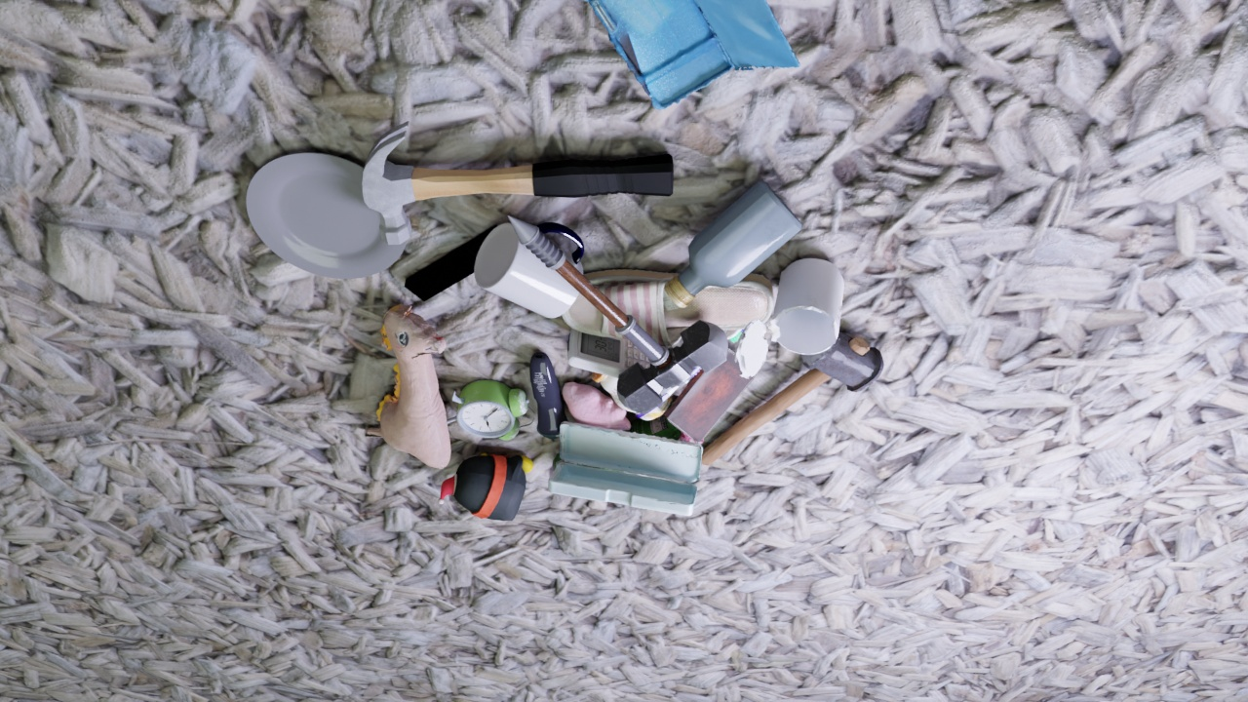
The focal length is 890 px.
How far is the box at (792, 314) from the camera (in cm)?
103.3
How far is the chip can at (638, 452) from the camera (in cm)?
127.8
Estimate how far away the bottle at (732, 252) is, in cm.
99.8
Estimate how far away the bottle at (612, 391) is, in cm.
118.5
